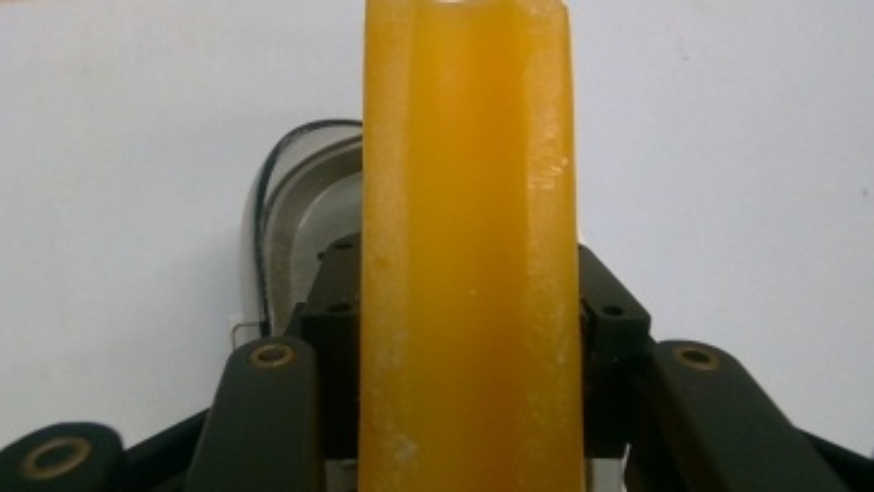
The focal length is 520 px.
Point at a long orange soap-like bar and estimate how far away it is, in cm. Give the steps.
Pixel: (471, 418)
Edges: (363, 288), (577, 288)
Size in the image = 577 − 363 = 214 px
Actual size ≈ 3.1 cm
Distance from the camera = focal length × actual size / size in the image = 520 × 3.1 / 214 = 7.5 cm
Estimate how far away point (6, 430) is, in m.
0.146
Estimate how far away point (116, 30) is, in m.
0.175
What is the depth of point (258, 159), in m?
0.177
